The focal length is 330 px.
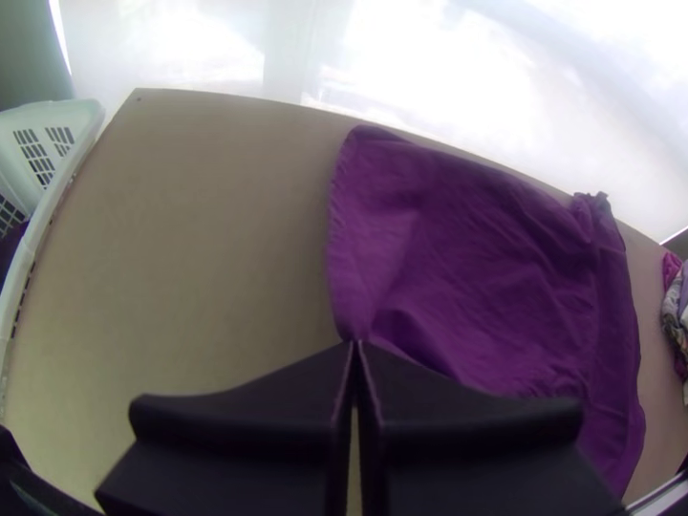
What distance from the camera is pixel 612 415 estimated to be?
11.27 inches

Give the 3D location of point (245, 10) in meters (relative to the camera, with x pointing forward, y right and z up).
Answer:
(0.448, -0.180, 0.445)

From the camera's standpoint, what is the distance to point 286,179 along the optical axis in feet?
1.141

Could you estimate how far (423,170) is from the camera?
1.243ft

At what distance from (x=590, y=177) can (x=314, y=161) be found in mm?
775

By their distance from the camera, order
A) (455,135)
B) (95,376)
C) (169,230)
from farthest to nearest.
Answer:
(455,135), (169,230), (95,376)

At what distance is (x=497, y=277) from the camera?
34.0 centimetres

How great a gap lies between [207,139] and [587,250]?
20.33 inches

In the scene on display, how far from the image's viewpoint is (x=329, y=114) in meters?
0.404

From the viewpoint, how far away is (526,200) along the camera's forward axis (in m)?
0.390

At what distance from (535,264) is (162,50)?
77.0 cm

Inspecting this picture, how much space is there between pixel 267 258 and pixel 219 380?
0.122 m

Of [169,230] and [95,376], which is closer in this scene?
[95,376]

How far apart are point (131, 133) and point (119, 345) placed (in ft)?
0.862

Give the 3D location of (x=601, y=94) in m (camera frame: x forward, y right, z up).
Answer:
(0.483, 0.552, 0.360)

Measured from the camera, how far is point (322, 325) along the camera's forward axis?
291 mm

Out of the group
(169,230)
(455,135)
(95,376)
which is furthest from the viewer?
(455,135)

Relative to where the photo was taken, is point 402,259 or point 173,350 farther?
point 402,259

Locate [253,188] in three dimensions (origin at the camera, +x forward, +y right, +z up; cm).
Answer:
(33.5, -9.6, 7.3)

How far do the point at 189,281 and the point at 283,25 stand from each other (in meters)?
0.486

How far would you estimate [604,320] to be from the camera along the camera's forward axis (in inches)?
13.47

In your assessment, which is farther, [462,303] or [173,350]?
[462,303]

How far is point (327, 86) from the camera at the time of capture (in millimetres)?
601
